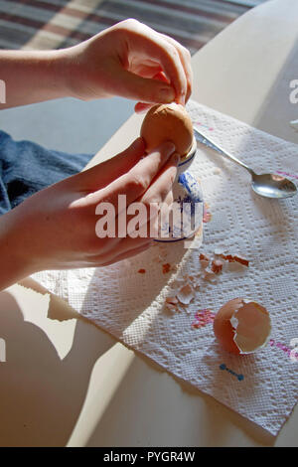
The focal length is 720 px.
[request] What's the distance to the spoon handle from the camera position in m? Roughly is fine.
[reply] 0.63 metres
[request] What's the broken shell piece at 242,326's width in m? Roughly is fine.
[reply] 0.04 metres
[request] Based on this photo, what's the distance between the spoon handle at 219,149 and the broken shell piece at 242,326 in m? Roughly is fine.
[reply] 0.19 metres
